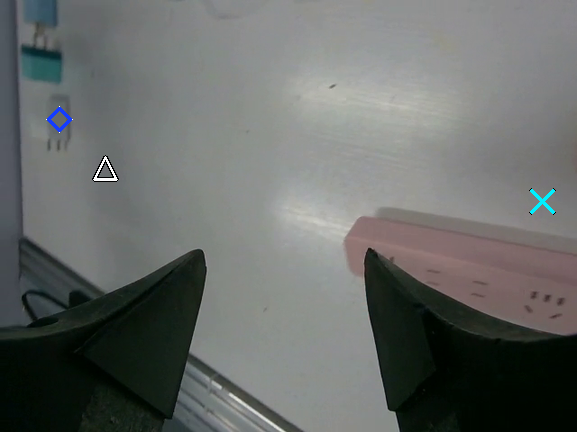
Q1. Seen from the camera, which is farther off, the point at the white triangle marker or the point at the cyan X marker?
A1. The point at the white triangle marker

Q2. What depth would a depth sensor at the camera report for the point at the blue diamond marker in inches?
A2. 20.0 inches

